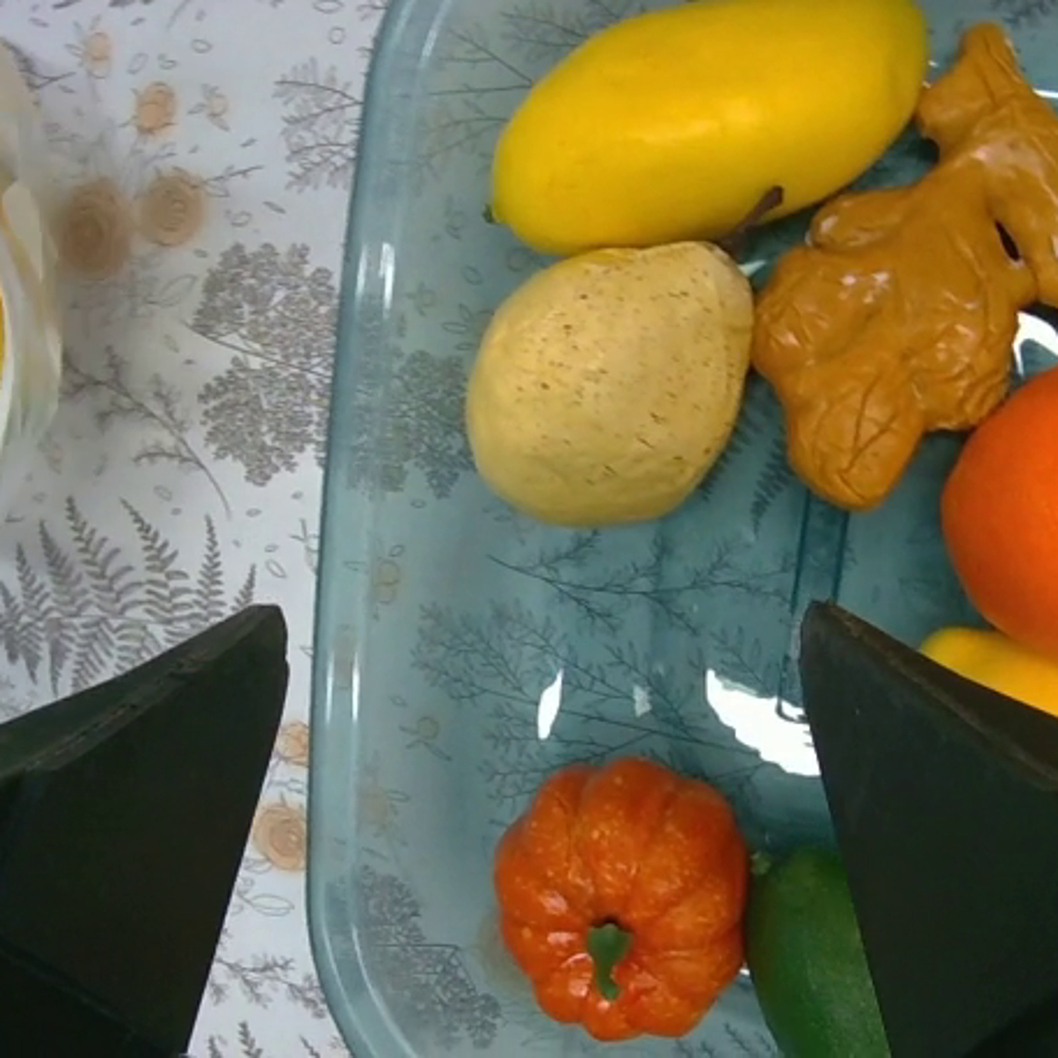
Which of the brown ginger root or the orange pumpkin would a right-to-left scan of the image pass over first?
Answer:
The brown ginger root.
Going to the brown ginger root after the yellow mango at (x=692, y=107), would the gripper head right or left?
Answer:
Right.
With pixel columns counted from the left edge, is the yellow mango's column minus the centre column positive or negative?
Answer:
Positive.
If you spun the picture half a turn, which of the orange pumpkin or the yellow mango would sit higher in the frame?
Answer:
The orange pumpkin.
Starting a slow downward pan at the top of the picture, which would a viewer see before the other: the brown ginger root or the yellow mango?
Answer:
The yellow mango.
